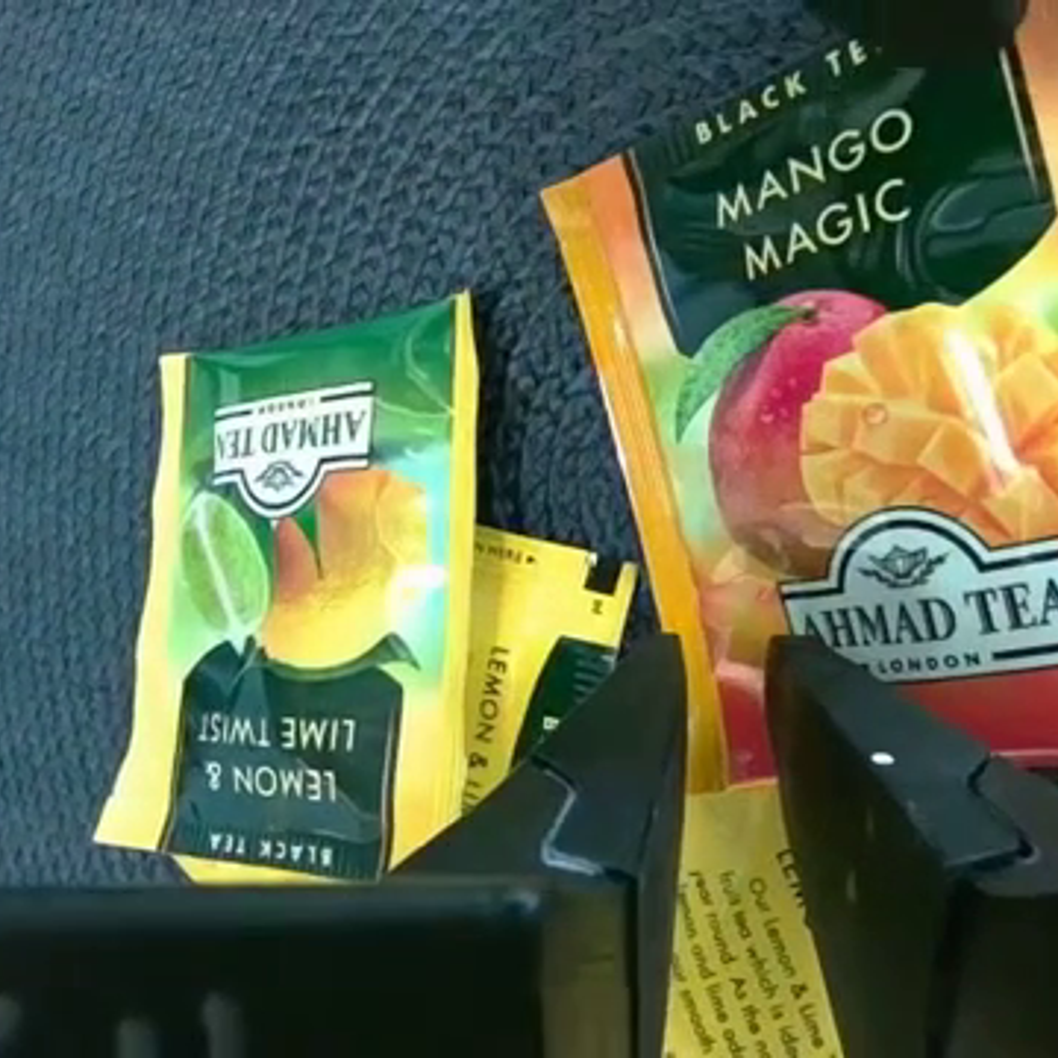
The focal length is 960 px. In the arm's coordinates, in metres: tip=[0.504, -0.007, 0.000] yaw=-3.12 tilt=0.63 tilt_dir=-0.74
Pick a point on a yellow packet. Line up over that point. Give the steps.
Yellow packet: pixel (521, 633)
Going straight down, the gripper lands at: (748, 687)
Error right in the picture: about -0.031 m
Error up in the picture: about 0.006 m
Picture right, in the arm's axes = (cos(yaw), sin(yaw)) = (cos(-3.12), sin(-3.12)) = (-1.000, -0.022)
Picture up, in the arm's axes = (-sin(yaw), cos(yaw)) = (0.022, -1.000)
Move = error right * picture right + error up * picture up = -0.031 * (-1.000, -0.022) + 0.006 * (0.022, -1.000) = (0.031, -0.005) m
Target = tip + move = (0.504, -0.007) + (0.031, -0.005) = (0.535, -0.012) m
Length of the move = sqrt(0.031^2 + (-0.005)^2) = 0.031 m
Lined up before moving (within 0.02 m)? 0.031 >= 0.02, so no
